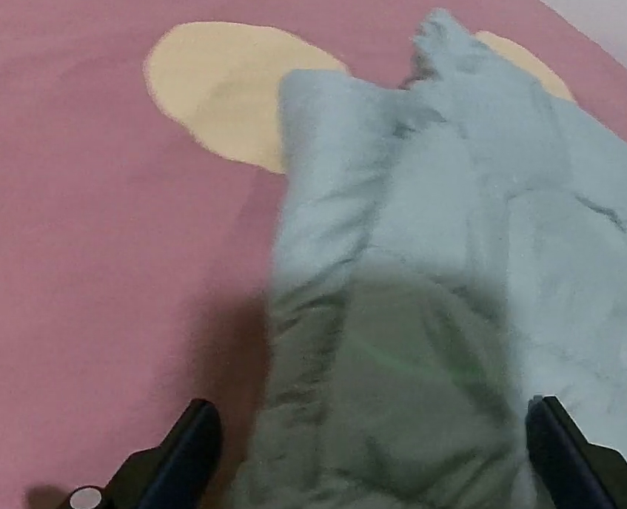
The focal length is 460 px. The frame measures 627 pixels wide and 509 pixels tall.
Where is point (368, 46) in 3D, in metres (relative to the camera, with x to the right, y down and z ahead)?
(0.029, -0.124, 0.251)

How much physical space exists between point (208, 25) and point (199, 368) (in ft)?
0.571

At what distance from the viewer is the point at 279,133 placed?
18.5 centimetres

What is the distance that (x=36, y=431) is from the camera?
0.332ft

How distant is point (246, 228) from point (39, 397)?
89mm

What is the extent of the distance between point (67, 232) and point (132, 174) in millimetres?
32

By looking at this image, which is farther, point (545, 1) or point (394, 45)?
point (545, 1)

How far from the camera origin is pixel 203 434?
10.0cm

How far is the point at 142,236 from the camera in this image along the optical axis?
0.143m

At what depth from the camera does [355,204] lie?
15.7 cm

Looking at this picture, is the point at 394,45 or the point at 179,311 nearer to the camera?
the point at 179,311

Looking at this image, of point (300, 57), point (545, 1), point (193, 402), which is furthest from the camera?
point (545, 1)

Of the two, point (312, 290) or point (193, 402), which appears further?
point (312, 290)

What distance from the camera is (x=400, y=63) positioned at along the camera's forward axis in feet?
0.829

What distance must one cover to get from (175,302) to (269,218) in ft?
0.156

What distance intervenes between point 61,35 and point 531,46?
1.261 ft

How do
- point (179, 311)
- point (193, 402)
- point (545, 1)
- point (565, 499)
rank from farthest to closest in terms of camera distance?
point (545, 1) > point (179, 311) > point (193, 402) > point (565, 499)

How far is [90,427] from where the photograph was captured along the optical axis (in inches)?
4.24

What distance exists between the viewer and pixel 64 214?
13.6 centimetres

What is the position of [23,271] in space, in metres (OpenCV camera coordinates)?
(-0.092, 0.003, 0.122)

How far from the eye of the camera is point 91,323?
0.403 feet

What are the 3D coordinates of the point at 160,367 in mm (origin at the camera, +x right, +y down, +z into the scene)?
(-45, 31, 124)

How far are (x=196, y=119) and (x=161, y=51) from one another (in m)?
0.050
